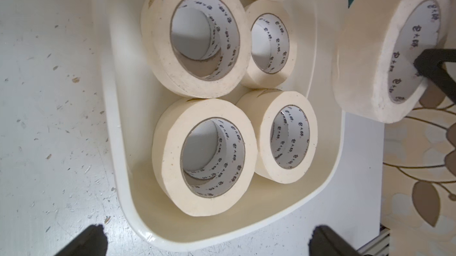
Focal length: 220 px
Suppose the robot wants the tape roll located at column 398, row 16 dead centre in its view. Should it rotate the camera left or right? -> right
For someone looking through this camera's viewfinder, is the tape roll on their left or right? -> right
